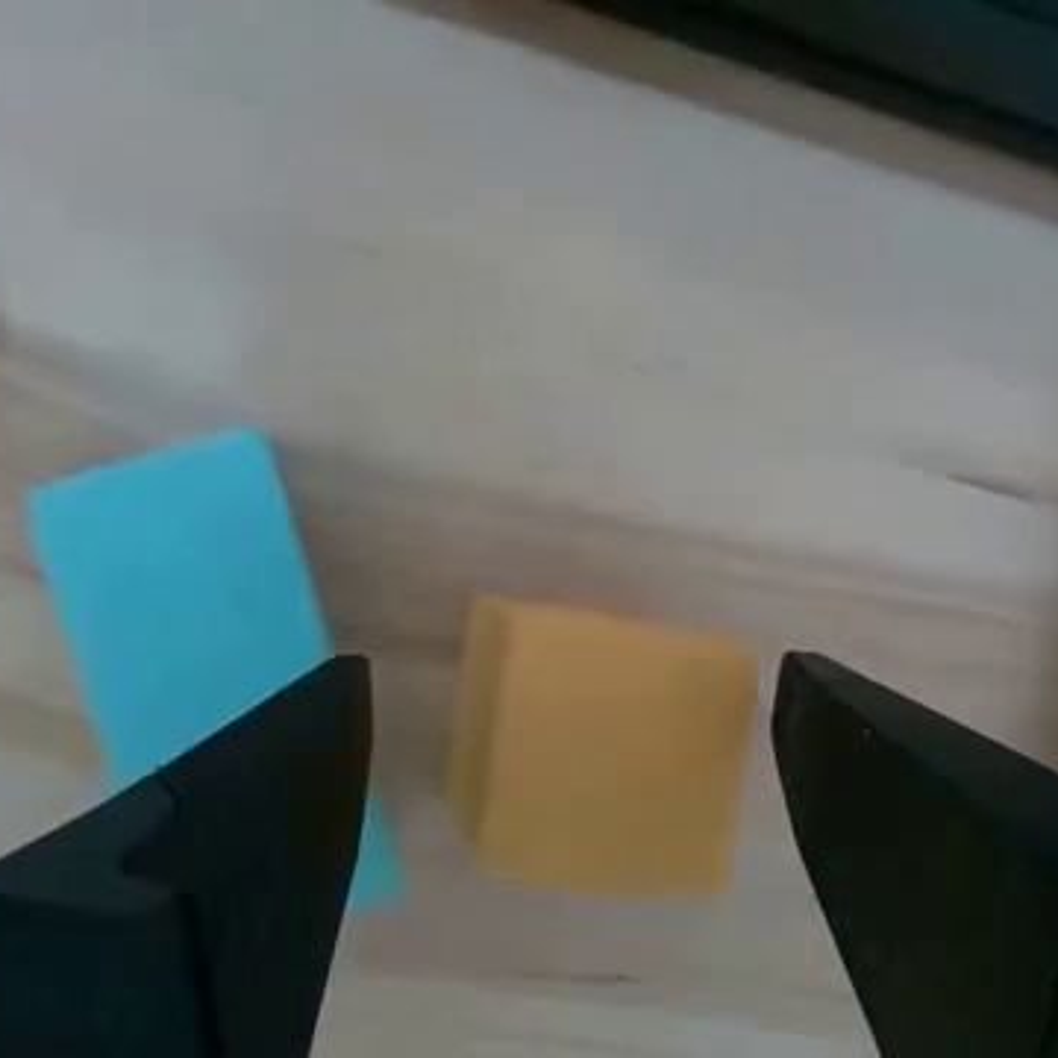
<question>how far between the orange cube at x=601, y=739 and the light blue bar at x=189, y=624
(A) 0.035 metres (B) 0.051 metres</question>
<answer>B</answer>
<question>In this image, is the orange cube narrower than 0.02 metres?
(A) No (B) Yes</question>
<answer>A</answer>
